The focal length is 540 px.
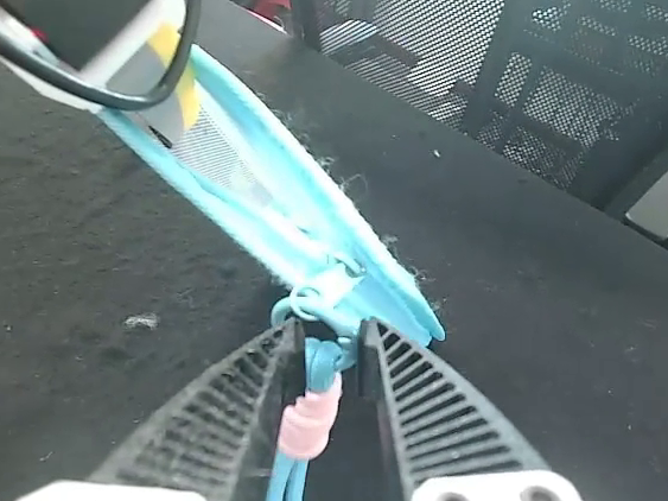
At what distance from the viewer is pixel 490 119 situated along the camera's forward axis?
1.761ft

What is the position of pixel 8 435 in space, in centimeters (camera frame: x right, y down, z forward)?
(-14.4, 8.2, 24.4)

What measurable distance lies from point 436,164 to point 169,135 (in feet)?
1.104

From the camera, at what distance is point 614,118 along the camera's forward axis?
0.470 meters

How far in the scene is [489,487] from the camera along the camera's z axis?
0.257 feet

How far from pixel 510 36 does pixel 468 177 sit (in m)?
0.129

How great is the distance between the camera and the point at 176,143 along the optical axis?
176 mm

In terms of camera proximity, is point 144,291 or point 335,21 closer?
point 144,291

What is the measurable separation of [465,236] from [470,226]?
0.015m

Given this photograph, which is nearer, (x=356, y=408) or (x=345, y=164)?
(x=356, y=408)

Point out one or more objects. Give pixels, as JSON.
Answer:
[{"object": "zipper slider", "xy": [311, 305]}]

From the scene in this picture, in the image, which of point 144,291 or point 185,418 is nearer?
point 185,418

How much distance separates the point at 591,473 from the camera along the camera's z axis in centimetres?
28.4

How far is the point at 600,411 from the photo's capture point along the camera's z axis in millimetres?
314

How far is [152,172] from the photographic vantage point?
1.271 feet

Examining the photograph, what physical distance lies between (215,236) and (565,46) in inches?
12.91

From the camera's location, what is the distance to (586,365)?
1.105ft

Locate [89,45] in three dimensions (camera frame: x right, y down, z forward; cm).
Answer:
(-5.8, -4.9, 12.9)
